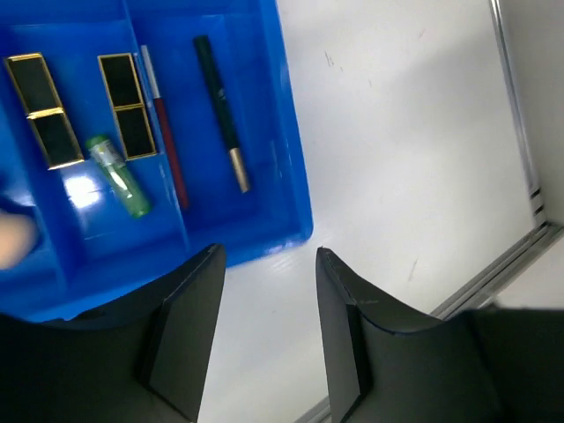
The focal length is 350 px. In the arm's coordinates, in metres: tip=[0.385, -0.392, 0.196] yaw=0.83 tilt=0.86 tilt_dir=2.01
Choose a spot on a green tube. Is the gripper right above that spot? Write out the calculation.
Green tube: at (119, 176)
Where the gripper would land: (197, 214)
Gap right in the picture ≈ -0.062 m
Gap up in the picture ≈ 0.033 m
Picture right, in the arm's axes = (cos(yaw), sin(yaw)) = (cos(0.83), sin(0.83)) = (0.675, 0.738)
Picture up, in the arm's axes = (-sin(yaw), cos(yaw)) = (-0.738, 0.675)
Move = gap right * picture right + gap up * picture up = -0.062 * (0.675, 0.738) + 0.033 * (-0.738, 0.675) = (-0.066, -0.023) m
Target = tip + move = (0.385, -0.392) + (-0.066, -0.023) = (0.319, -0.415) m
Length of the move = sqrt((-0.066)^2 + (-0.023)^2) = 0.070 m
Lined up (within 0.02 m)? 0.070 >= 0.02, so no
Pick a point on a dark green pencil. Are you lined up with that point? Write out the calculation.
Dark green pencil: at (220, 115)
Where the gripper would land: (197, 214)
Gap right in the picture ≈ 0.018 m
Gap up in the picture ≈ 0.086 m
Picture right, in the arm's axes = (cos(yaw), sin(yaw)) = (cos(0.83), sin(0.83)) = (0.675, 0.738)
Picture up, in the arm's axes = (-sin(yaw), cos(yaw)) = (-0.738, 0.675)
Move = gap right * picture right + gap up * picture up = 0.018 * (0.675, 0.738) + 0.086 * (-0.738, 0.675) = (-0.051, 0.071) m
Target = tip + move = (0.385, -0.392) + (-0.051, 0.071) = (0.334, -0.321) m
Length of the move = sqrt((-0.051)^2 + 0.071^2) = 0.087 m
Lined up (within 0.02 m)? 0.087 >= 0.02, so no
